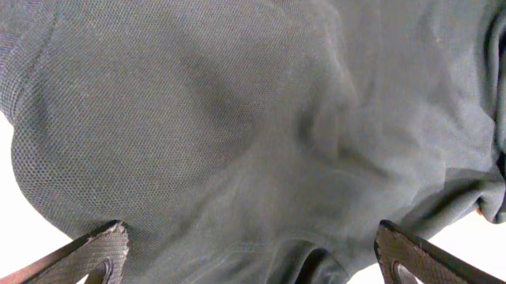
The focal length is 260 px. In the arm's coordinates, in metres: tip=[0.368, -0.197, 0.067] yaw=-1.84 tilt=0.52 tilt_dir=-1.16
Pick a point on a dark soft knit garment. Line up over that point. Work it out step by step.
Dark soft knit garment: at (267, 170)
Where the gripper would land: (202, 178)
Gap right in the picture ≈ 0.045 m
Gap up in the picture ≈ 0.004 m
Picture right, in the arm's axes = (cos(yaw), sin(yaw)) = (cos(-1.84), sin(-1.84)) = (-0.266, -0.964)
Picture up, in the arm's axes = (-sin(yaw), cos(yaw)) = (0.964, -0.266)
Move = gap right * picture right + gap up * picture up = 0.045 * (-0.266, -0.964) + 0.004 * (0.964, -0.266) = (-0.008, -0.044) m
Goal = tip + move = (0.368, -0.197) + (-0.008, -0.044) = (0.360, -0.241) m
Distance to move = sqrt((-0.008)^2 + (-0.044)^2) = 0.045 m
Lined up before the move (within 0.02 m)? 0.045 >= 0.02, so no
